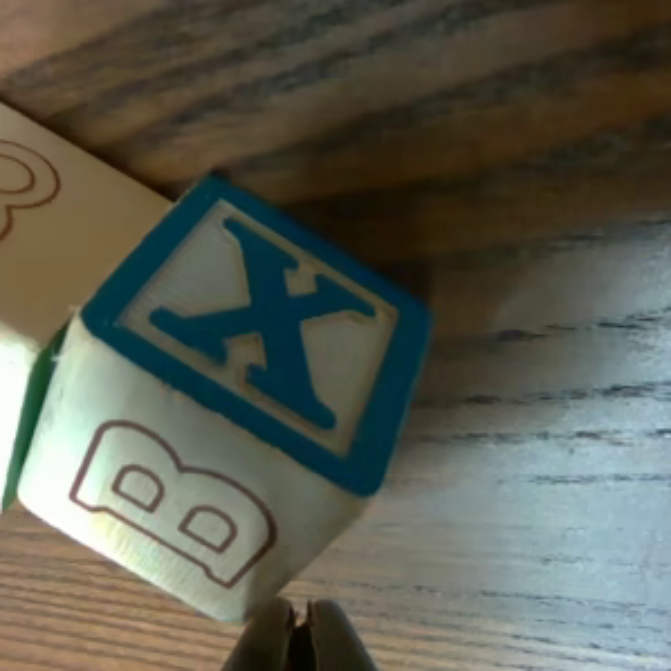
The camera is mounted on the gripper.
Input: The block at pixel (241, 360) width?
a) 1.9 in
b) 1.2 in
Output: b)
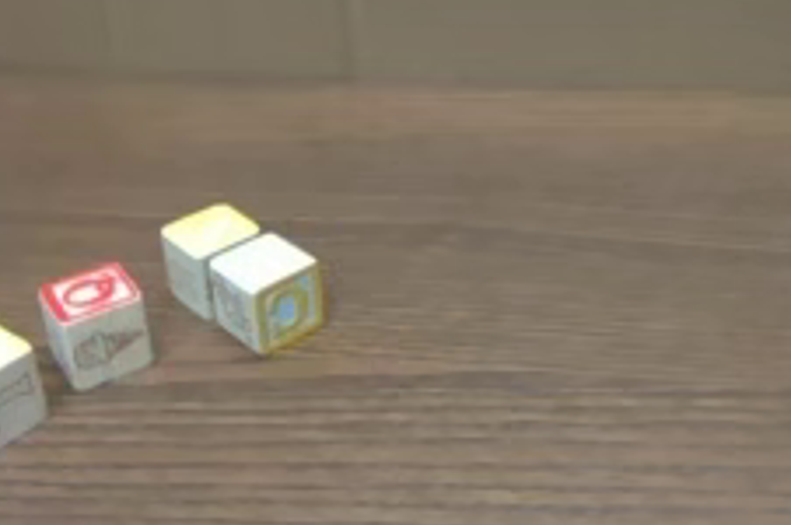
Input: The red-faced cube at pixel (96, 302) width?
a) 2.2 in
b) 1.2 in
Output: b)
